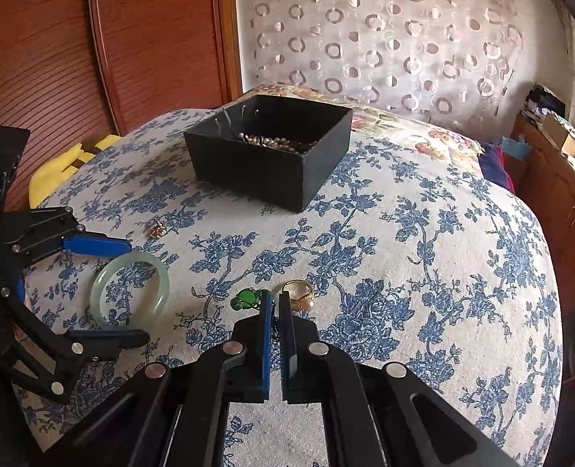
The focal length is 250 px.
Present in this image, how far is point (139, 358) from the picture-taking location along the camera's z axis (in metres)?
0.123

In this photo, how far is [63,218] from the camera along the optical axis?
141mm

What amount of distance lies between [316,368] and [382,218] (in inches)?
6.35

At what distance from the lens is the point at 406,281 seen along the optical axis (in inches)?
6.41

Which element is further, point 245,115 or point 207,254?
point 245,115

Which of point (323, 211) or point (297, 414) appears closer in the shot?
point (297, 414)

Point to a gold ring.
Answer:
(299,292)

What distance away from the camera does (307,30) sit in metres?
1.524

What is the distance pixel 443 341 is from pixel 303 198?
15.1 centimetres

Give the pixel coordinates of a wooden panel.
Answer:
[95,46]

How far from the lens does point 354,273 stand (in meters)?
0.169

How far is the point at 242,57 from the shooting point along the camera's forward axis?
1900 mm

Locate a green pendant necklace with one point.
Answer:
(245, 298)

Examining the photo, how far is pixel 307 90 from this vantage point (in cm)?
132.2

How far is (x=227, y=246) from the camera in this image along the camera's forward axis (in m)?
0.187

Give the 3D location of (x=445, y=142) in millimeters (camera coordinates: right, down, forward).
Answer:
(772, -444, 972)

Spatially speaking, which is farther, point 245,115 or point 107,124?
point 107,124

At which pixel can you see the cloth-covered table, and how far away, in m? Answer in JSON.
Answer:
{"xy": [417, 248], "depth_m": 0.182}

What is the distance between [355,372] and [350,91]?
7.133 feet

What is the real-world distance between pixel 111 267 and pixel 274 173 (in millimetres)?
159

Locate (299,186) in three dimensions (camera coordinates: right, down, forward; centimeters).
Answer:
(0.9, -3.6, 18.8)
